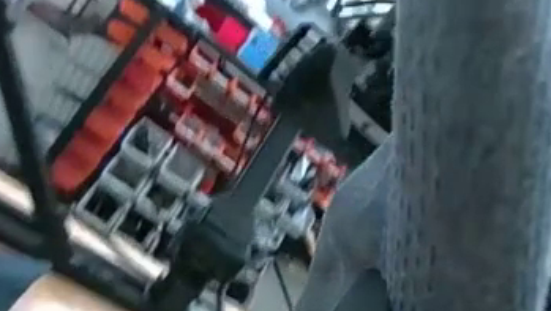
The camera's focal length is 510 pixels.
**Question:** Tell which is farther away: point (x=292, y=71) or point (x=71, y=59).
Options: point (x=292, y=71) | point (x=71, y=59)
**Answer:** point (x=71, y=59)

**Question:** Report the depth value at point (x=199, y=179).
Options: 0.599m | 1.167m | 2.276m
**Answer:** 2.276m

**Question:** How much distance separates the camera from point (x=357, y=41)?
Options: 0.457m | 0.303m | 0.689m
**Answer:** 0.457m

**Question:** I want to know how far point (x=256, y=41) is from the camera.
Options: 2.215m | 1.200m
**Answer:** 2.215m

**Question:** How far is point (x=439, y=41) from where the picture was taken?
Options: 0.100m | 0.044m | 0.150m | 0.067m
**Answer:** 0.067m

